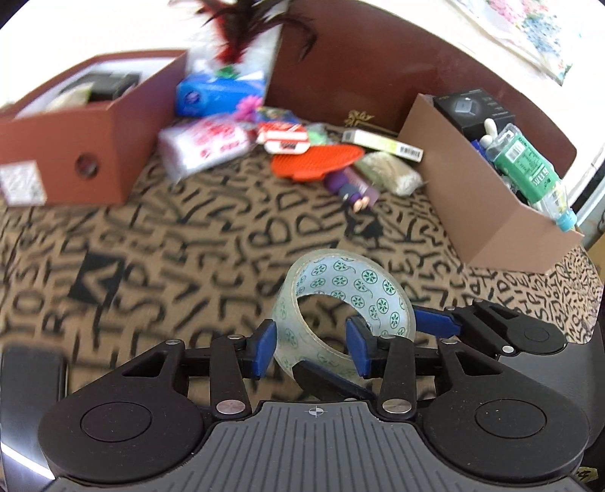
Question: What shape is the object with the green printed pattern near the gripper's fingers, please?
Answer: A round ring

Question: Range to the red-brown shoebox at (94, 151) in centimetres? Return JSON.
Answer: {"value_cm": 17.6}

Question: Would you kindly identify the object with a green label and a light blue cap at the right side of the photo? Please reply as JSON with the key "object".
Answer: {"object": "bottle"}

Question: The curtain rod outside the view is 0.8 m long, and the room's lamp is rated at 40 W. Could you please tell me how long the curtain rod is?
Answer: The curtain rod is 0.8 m long.

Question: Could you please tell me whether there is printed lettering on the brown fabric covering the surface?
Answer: Yes, there is.

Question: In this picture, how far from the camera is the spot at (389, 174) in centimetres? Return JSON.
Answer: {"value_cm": 37.8}

